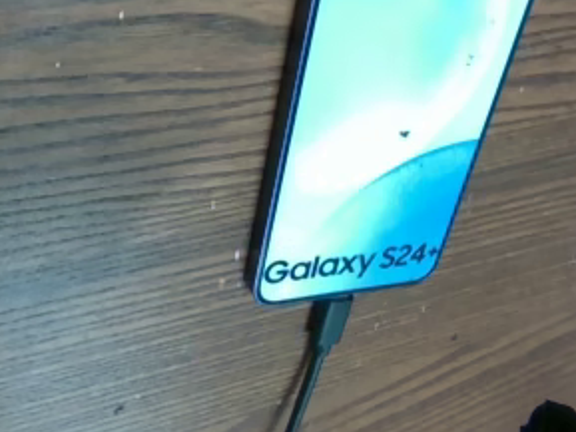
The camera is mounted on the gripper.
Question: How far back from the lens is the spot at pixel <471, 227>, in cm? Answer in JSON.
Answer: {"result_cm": 26.3}

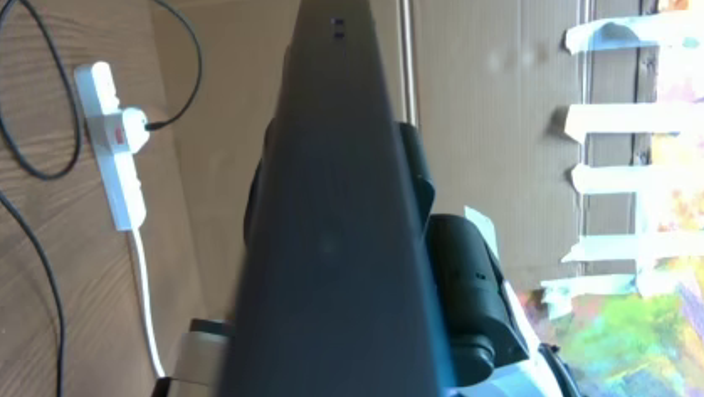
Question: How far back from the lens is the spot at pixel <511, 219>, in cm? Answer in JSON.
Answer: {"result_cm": 107.3}

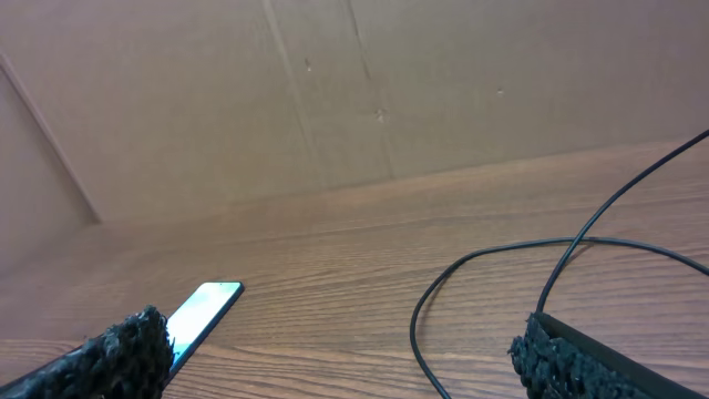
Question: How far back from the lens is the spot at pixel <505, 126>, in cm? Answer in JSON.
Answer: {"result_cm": 55.6}

